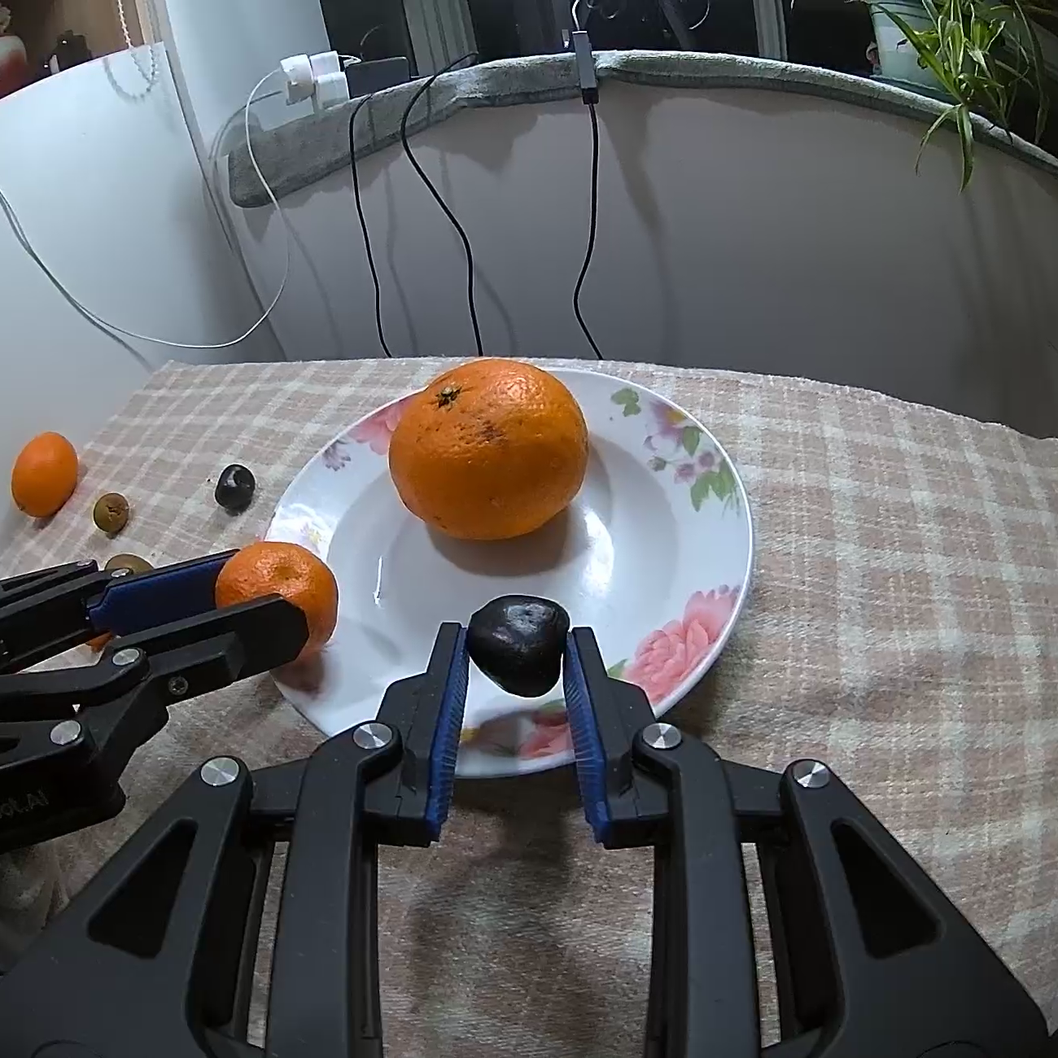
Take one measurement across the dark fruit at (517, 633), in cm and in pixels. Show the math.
Actual size ≈ 2.4 cm
Endpoints: (504, 691), (526, 596)
Size in the image = √((526 - 504)² + (691 - 596)²) = 98 px
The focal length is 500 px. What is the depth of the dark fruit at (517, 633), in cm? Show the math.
Distance from the camera = focal length × actual size / size in the image = 500 × 2.4 / 98 = 12.2 cm
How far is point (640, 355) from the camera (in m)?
0.46
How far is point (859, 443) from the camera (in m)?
0.21
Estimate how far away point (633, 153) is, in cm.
31.6
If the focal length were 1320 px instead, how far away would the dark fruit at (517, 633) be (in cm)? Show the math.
Distance from the camera = focal length × actual size / size in the image = 1320 × 2.4 / 98 = 32.3 cm
